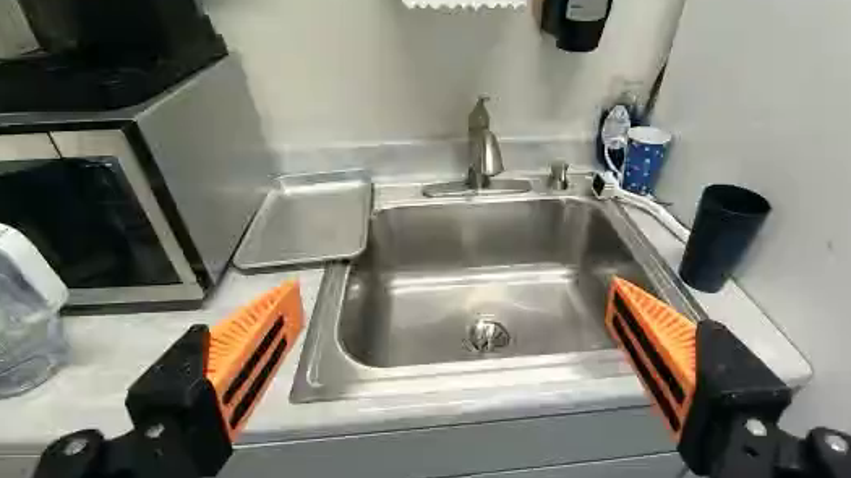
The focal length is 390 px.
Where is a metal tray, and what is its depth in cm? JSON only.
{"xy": [307, 224], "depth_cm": 81.0}
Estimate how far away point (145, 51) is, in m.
0.550
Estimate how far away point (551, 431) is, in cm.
54.7
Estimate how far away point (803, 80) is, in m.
0.535
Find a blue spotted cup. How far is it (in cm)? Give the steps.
Position in the image: (644, 162)
Edges: (639, 195), (650, 126)
Size in the image = sqrt((650 - 639)^2 + (195 - 126)^2) = 70 px
Physical size: about 15.4 cm
Distance from the camera = focal length * physical size / size in the image = 390 * 15.4 / 70 = 85.8 cm
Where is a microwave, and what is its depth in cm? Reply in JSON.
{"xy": [221, 175], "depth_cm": 67.3}
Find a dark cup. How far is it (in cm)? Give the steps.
Position in the image: (725, 237)
Edges: (689, 286), (744, 188)
Size in the image = sqrt((744 - 689)^2 + (286 - 188)^2) = 112 px
Physical size: about 18.2 cm
Distance from the camera = focal length * physical size / size in the image = 390 * 18.2 / 112 = 63.4 cm
